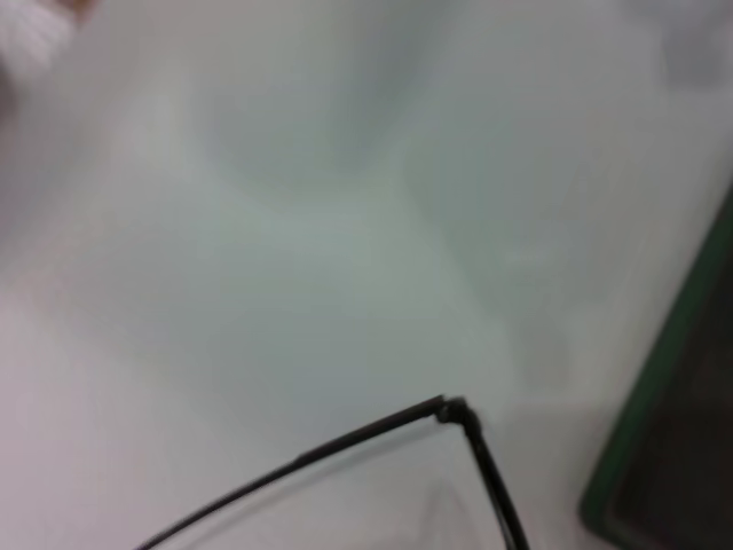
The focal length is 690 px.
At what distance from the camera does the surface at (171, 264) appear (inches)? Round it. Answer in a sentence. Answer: I'd estimate 8 inches.
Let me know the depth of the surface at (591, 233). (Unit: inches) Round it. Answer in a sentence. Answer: The surface at (591, 233) sits about 9 inches away.
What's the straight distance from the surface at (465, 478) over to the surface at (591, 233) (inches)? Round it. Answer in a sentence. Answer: They're about 4 inches apart.
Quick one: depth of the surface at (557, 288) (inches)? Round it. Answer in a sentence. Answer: The surface at (557, 288) sits about 9 inches away.
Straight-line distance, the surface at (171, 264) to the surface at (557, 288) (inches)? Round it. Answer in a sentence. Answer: They're about 5 inches apart.
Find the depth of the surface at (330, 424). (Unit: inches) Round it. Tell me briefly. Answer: 8 inches.
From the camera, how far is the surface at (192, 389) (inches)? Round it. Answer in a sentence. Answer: The depth is 8 inches.
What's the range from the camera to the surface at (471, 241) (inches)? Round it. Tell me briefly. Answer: About 9 inches from the camera.
